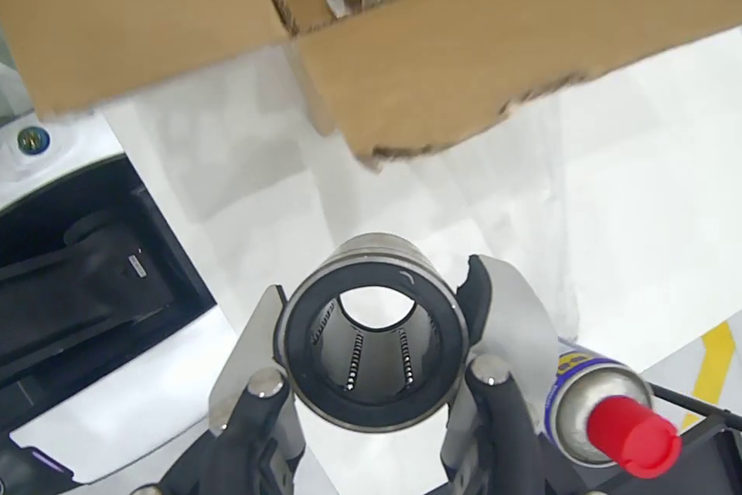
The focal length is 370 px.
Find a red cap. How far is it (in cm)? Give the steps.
Location: (625, 431)
Opposite edges: (616, 462), (651, 410)
Size in the image = √((651 − 616)² + (462 − 410)²) = 63 px
Real size ≈ 3.1 cm
Depth = focal length × real size ÷ size in the image = 370 × 3.1 ÷ 63 = 18.2 cm
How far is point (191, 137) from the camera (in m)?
0.333
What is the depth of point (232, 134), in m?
0.335
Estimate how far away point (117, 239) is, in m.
0.649
